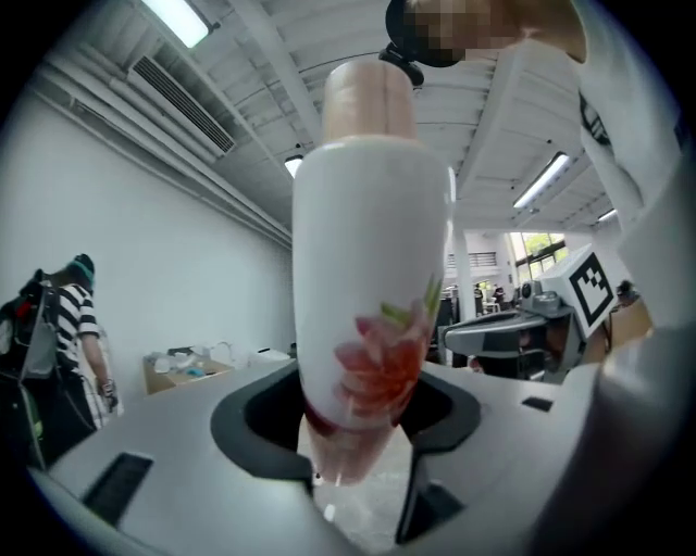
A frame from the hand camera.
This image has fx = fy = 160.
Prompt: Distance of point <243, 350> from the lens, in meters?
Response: about 2.260 m

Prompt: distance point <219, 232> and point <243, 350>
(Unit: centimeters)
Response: about 185.4 cm

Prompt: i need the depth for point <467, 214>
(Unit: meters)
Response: about 2.901 m

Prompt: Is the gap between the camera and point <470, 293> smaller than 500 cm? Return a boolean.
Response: true

